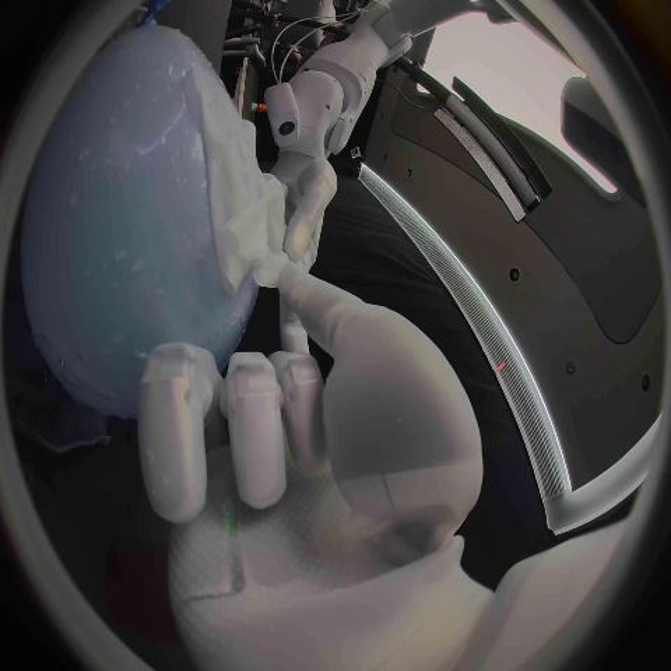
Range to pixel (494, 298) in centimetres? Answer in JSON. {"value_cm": 107.0}
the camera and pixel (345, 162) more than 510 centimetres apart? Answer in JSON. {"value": false}
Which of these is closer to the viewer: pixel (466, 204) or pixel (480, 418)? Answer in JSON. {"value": "pixel (480, 418)"}
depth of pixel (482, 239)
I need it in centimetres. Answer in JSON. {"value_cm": 108.2}
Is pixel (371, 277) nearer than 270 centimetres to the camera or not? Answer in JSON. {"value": true}
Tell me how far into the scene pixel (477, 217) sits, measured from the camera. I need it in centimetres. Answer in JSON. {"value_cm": 108.7}
